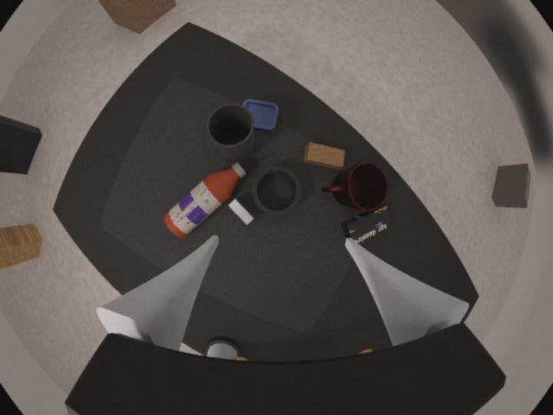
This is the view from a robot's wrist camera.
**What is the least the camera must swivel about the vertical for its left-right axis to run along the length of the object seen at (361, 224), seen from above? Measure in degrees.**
21

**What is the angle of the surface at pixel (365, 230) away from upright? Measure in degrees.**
90

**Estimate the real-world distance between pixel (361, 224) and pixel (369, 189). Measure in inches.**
3.2

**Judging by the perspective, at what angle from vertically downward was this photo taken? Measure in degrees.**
7

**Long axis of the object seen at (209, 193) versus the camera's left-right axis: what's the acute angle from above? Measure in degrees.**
39

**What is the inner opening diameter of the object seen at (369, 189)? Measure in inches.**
3.4

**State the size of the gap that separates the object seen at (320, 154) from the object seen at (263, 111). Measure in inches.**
3.1

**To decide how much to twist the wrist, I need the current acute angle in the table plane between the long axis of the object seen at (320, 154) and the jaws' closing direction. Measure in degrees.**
7

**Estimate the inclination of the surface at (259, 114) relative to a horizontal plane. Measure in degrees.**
0

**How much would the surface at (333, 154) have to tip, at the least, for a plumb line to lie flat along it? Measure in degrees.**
90

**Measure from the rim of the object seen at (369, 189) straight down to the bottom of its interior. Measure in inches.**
3.5

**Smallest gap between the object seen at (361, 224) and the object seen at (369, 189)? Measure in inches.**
0.9

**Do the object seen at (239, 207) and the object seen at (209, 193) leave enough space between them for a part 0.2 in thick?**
Yes

